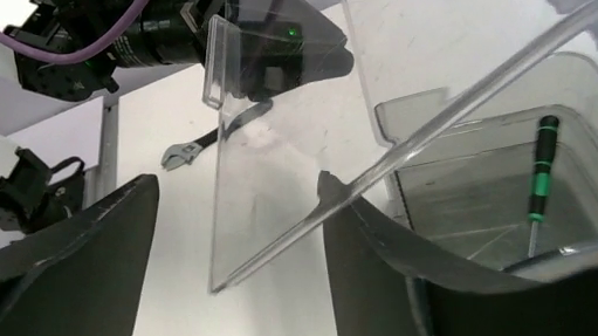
The forward offset of the screwdriver near 544,151 from the gripper's fingertips along the gripper's axis is 154 millimetres.
Relative to my fingers, the screwdriver near 544,151 is on my right.
